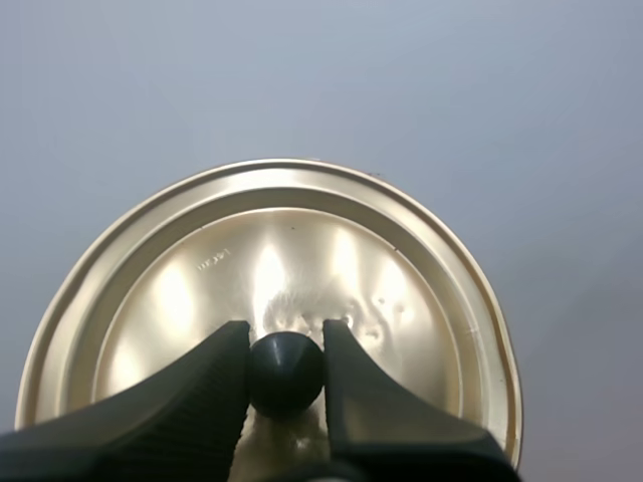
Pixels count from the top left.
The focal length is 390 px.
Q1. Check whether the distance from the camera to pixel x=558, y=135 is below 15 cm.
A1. No.

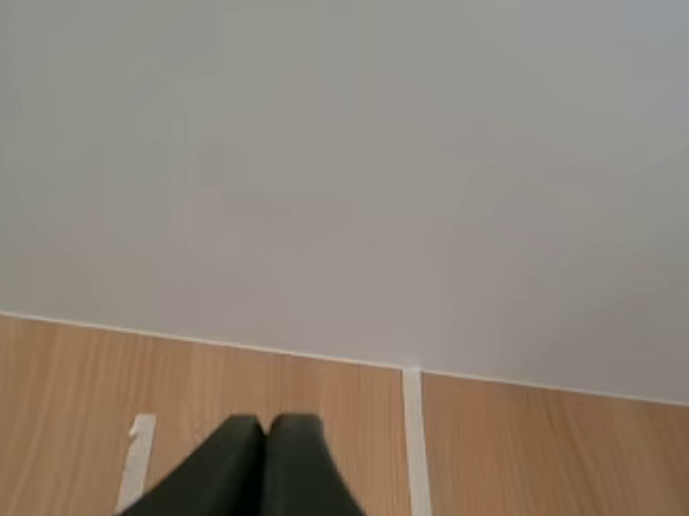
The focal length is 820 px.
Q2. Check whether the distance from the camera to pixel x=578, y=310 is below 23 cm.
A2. No.

